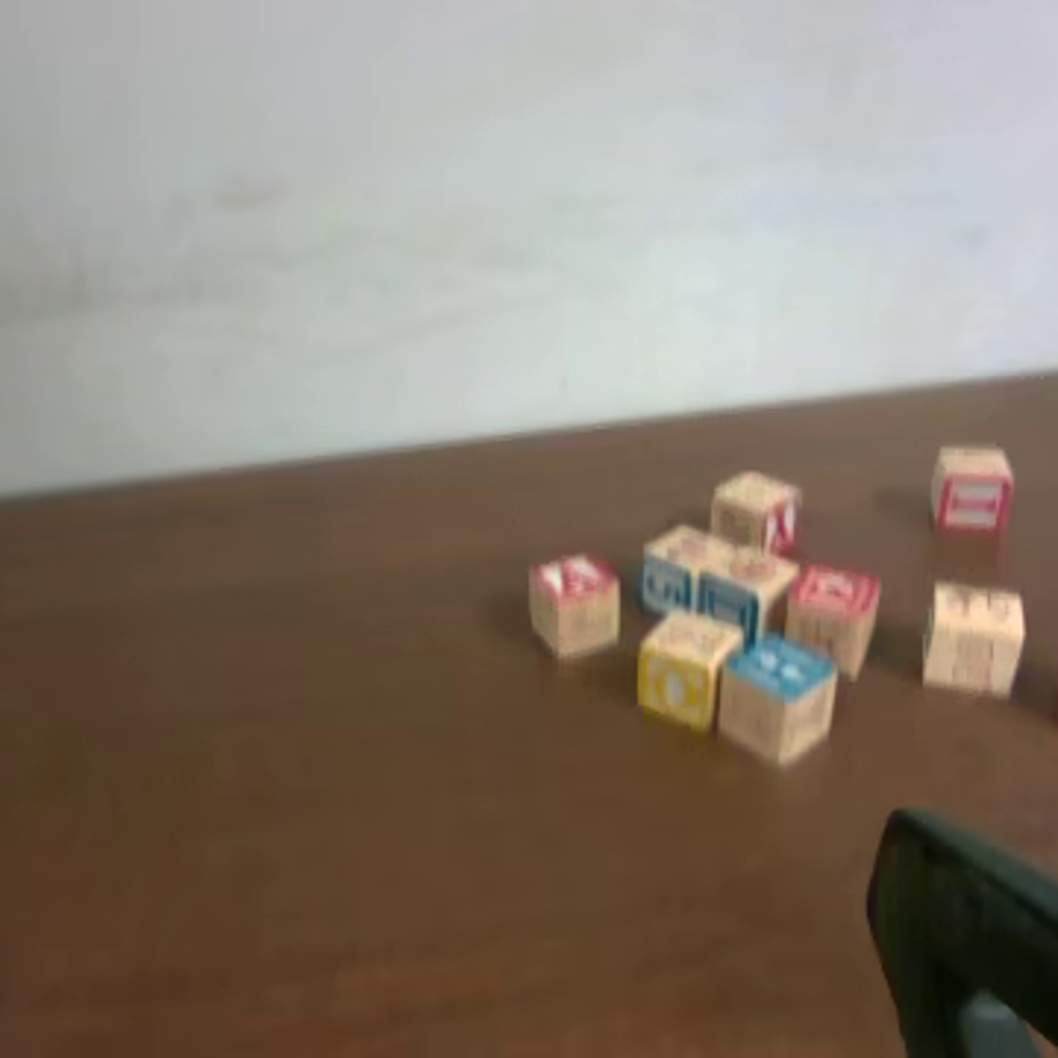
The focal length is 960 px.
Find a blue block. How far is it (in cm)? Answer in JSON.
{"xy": [777, 665], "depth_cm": 35.7}
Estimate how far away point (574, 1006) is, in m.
0.277
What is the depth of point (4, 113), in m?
0.540
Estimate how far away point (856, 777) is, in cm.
34.5
